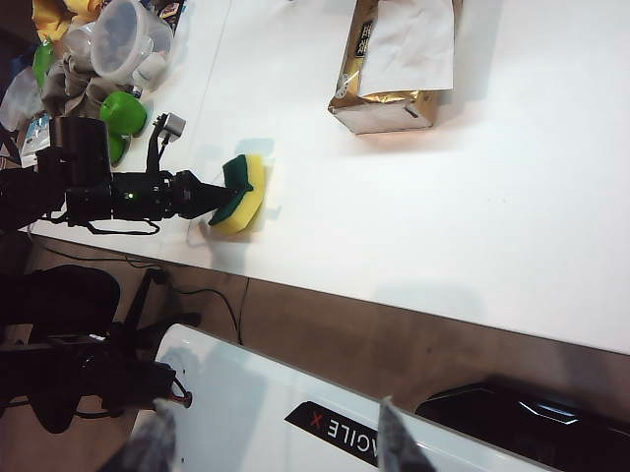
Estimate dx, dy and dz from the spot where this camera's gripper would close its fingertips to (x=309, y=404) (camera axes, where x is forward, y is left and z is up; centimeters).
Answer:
(34.4, 0.2, -13.0)

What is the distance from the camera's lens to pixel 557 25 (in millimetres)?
378

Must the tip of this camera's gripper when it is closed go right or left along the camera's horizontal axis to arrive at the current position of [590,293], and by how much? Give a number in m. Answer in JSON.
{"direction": "right", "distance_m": 0.195}

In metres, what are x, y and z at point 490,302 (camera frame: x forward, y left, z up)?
(0.354, -0.134, -0.054)

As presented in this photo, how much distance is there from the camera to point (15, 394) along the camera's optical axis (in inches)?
17.58

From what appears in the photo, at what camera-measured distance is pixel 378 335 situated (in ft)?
4.392

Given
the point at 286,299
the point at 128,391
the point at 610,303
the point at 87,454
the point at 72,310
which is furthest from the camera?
the point at 87,454

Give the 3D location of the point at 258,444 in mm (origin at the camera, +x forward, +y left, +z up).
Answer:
(469, 65, -220)

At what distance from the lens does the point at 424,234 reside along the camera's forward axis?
1.339ft

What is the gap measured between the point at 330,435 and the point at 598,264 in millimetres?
268

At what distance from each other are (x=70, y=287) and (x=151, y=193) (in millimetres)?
1480

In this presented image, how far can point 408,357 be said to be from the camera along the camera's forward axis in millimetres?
1259

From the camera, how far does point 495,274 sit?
35.7 centimetres

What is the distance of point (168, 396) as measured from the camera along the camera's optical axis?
0.569 meters

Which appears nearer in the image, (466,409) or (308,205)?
(308,205)

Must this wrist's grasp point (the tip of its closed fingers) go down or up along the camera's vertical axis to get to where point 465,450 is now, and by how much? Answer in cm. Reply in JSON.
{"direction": "down", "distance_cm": 12.7}

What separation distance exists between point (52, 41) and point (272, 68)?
946 mm

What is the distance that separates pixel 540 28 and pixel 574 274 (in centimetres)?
21.8

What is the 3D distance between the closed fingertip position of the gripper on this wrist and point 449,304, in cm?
30.4

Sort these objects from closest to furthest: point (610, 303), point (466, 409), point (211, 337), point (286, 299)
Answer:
point (610, 303) < point (211, 337) < point (466, 409) < point (286, 299)

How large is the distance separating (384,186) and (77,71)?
0.808 meters

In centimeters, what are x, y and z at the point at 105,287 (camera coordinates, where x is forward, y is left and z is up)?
(187.2, 89.5, -22.1)

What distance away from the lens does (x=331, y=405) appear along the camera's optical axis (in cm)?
42.4

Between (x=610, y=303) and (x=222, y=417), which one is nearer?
(x=610, y=303)

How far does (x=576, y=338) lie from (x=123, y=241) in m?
0.734

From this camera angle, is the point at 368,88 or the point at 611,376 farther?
the point at 611,376

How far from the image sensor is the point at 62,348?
0.482m
